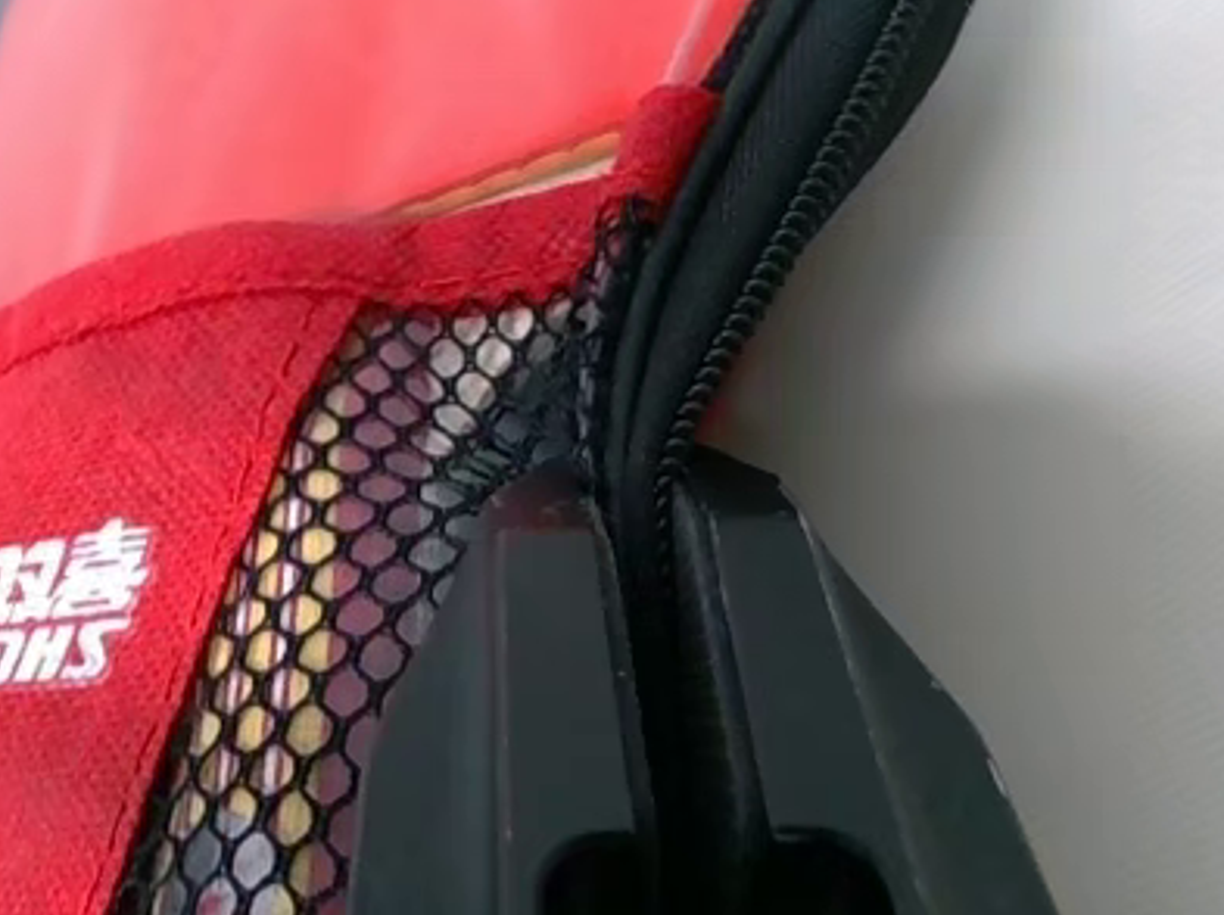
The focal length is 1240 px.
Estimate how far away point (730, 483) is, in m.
0.082
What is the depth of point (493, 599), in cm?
7.1
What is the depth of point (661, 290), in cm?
8.7
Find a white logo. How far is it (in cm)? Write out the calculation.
Location: (45, 605)
Edges: (16, 546), (21, 683)
Size in the image = √((21 - 16)² + (683 - 546)²) = 137 px
True size ≈ 1.4 cm
Distance = focal length × true size / size in the image = 1240 × 1.4 / 137 = 12.7 cm
